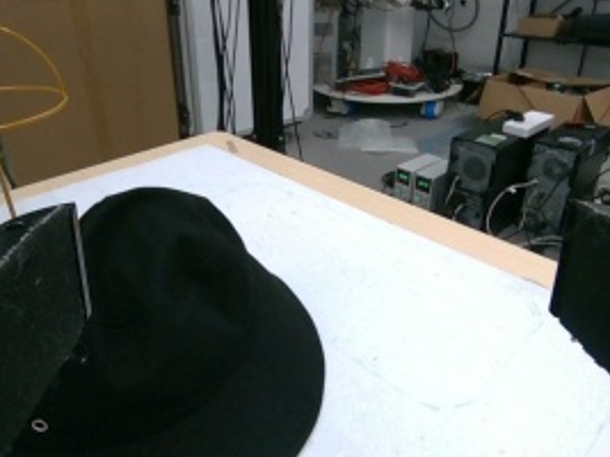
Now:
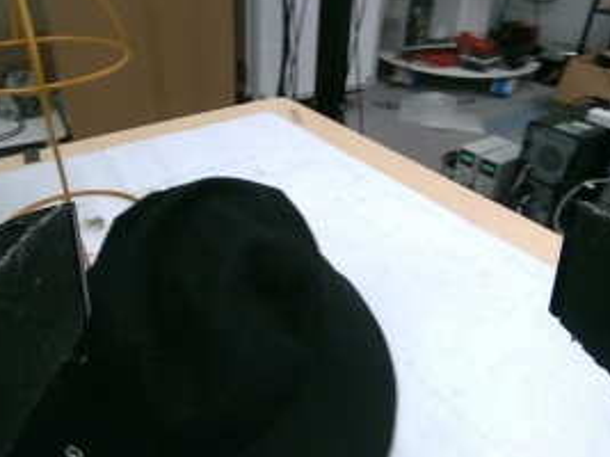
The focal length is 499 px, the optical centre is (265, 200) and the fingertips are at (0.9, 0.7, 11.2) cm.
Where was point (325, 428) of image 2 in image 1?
[261, 395]
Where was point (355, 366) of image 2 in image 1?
[285, 344]
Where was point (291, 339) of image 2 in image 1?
[221, 317]
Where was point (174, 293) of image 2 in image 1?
[116, 281]
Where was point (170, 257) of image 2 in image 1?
[111, 252]
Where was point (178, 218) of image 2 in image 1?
[116, 221]
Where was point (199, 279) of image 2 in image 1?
[137, 268]
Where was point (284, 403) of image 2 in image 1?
[221, 374]
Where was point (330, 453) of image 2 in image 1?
[266, 416]
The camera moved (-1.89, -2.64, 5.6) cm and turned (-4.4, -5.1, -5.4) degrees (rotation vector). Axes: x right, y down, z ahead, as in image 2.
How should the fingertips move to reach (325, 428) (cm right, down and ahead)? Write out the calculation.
Match in image 1: (261, 395)
Lens distortion: small
With the camera's turn undone = (261, 395) rotated by (4.4, 5.1, 5.4) degrees = (289, 353)
Parallax in y = 353 - 428 = -75 px
Pixels from centre = 353 - 200 = 153 px
Depth = (focal length * move down - pixels from centre * move ahead) / parallax = (499 * (-2.64) - 153 * 5.6) / (-75) = (-1317.36 - 856.8) / (-75) = -2174.16 / (-75) = 29.0 cm
Right of the camera = (x - centre x) * depth / focal length = (325 - 265) * 29.0 / 499 = 3.5 cm
Down from the camera = (y - centre y) * depth / focal length = (428 - 200) * 29.0 / 499 = 13.3 cm
Offset = (right, down, depth) - fingertips = (3.5, 13.3, 29.0) - (0.9, 0.7, 11.2) = (2.6, 12.6, 17.8) cm
If I closed now, would that point be between the fingertips? no
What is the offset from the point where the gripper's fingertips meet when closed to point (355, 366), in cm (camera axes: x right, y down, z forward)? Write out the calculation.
Match in image 1: (285, 344)
Lens distortion: small
With the camera's turn undone = (285, 344) rotated by (4.4, 5.1, 5.4) degrees = (317, 307)
Parallax in y = 307 - 366 = -59 px
Pixels from centre = 307 - 200 = 107 px
Depth = (focal length * move down - pixels from centre * move ahead) / parallax = (499 * (-2.64) - 107 * 5.6) / (-59) = (-1317.36 - 599.2) / (-59) = -1916.56 / (-59) = 32.5 cm
Right of the camera = (x - centre x) * depth / focal length = (355 - 265) * 32.5 / 499 = 5.9 cm
Down from the camera = (y - centre y) * depth / focal length = (366 - 200) * 32.5 / 499 = 10.8 cm
Offset = (right, down, depth) - fingertips = (5.9, 10.8, 32.5) - (0.9, 0.7, 11.2) = (5.0, 10.1, 21.3) cm
If I closed now, would that point be between the fingertips? no
